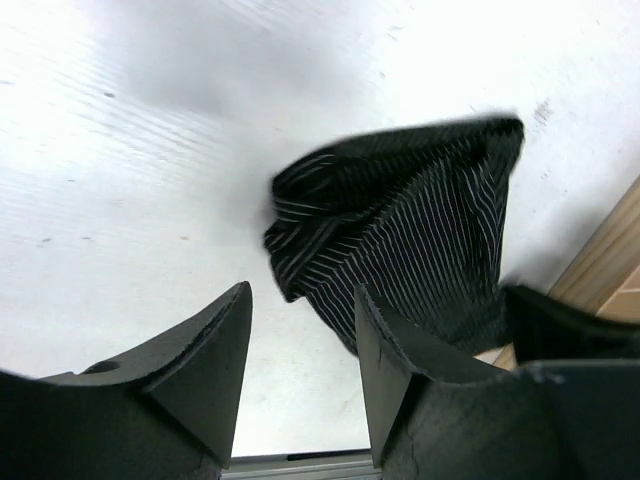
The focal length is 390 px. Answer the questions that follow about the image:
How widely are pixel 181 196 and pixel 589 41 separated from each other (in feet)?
0.881

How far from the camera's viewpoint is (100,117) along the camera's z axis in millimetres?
184

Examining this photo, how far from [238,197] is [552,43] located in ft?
0.696

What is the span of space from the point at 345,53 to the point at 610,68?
0.639ft

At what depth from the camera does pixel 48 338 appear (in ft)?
0.831

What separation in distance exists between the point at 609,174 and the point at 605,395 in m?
0.388

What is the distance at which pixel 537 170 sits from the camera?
11.94 inches

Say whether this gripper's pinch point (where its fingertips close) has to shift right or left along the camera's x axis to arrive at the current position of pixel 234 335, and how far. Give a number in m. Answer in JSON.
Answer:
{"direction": "left", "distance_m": 0.020}

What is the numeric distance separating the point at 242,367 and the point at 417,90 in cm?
18.3

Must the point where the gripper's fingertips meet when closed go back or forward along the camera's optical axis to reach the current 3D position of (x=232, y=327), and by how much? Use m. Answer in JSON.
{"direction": "back", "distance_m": 0.035}

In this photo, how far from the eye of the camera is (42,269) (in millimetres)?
222

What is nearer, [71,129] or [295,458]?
[71,129]

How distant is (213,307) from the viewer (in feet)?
0.379

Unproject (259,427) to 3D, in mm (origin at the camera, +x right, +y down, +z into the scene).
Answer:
(-61, 192, 411)

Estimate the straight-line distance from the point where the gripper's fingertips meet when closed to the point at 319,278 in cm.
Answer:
12.8

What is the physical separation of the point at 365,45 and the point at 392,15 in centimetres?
1.9

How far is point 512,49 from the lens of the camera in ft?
0.757

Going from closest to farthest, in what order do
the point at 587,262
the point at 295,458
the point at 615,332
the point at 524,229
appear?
the point at 615,332
the point at 524,229
the point at 587,262
the point at 295,458

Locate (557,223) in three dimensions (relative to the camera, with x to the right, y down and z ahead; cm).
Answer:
(21.9, -1.9, 35.6)

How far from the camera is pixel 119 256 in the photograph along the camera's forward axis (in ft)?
0.764

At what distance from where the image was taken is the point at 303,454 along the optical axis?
0.509 metres

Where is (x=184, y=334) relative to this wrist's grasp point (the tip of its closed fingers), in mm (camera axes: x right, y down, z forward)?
(-27, 4, -56)

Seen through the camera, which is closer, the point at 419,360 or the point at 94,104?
the point at 419,360

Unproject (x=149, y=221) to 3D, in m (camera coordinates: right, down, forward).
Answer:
(-0.097, -0.013, 0.225)

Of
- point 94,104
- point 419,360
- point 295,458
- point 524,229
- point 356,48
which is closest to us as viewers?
point 419,360

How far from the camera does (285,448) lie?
460 millimetres

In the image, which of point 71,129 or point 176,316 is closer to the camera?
point 71,129
